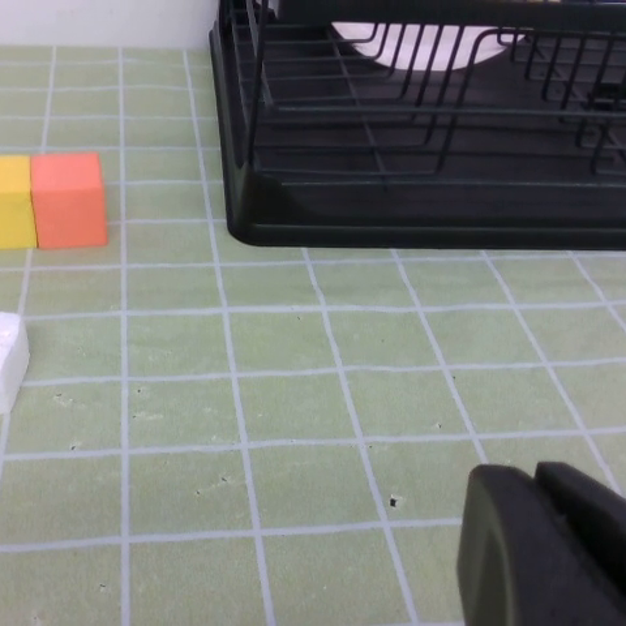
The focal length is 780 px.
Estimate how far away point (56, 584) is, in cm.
27.8
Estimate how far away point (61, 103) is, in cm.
54.9
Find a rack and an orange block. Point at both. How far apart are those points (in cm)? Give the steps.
Rack: pixel (509, 150), depth ≈ 47.2 cm
Orange block: pixel (65, 181), depth ≈ 40.7 cm
Gap across the image ≈ 25.3 cm
Depth gap = 47.2 - 40.7 = 6.5 cm
Distance = √(gap across the image² + depth gap²) = √(25.3² + 6.5²) = 26.1 cm
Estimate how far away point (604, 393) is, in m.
0.359
